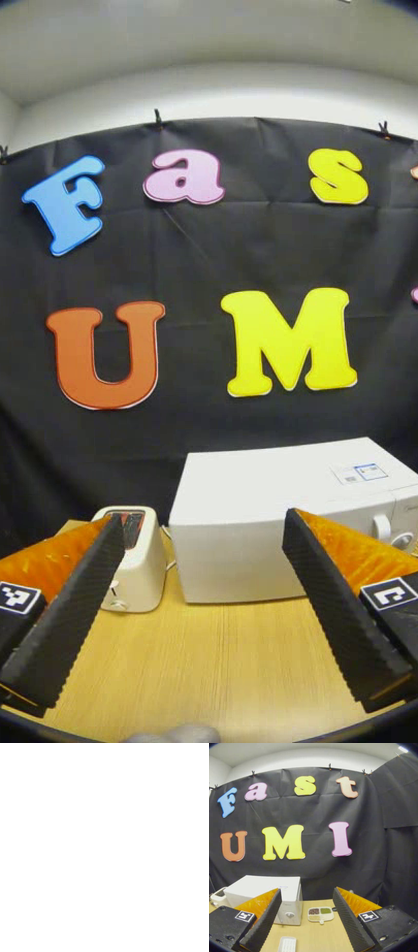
The straight-line distance between point (316, 886) and the microwave located at (263, 888) is 48.3 cm.
From where the picture was taken, the microwave located at (263, 888) is about 47.7 cm away.
The z-distance from the camera to point (364, 885) is 85.9 cm.
Along the camera's viewing axis, point (278, 772) is 78.9 cm out.
Along the camera's viewing axis, point (220, 852) is 76.6 cm out.
Point (383, 803) is at a depth of 74.7 cm.
The camera sees point (348, 841) at a depth of 83.4 cm.
